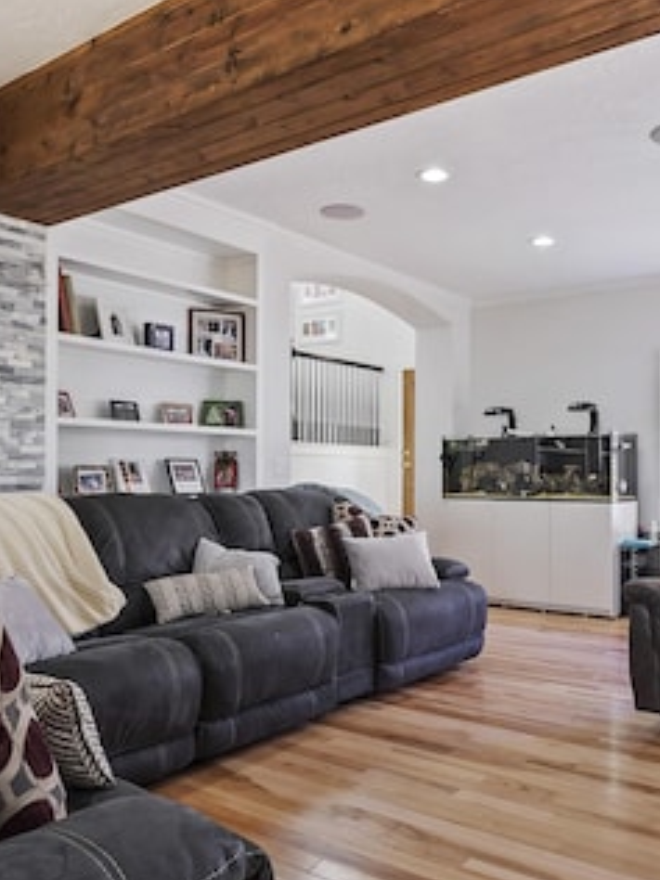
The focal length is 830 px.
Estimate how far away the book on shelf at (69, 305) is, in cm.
437.5
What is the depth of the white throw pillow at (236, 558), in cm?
354.3
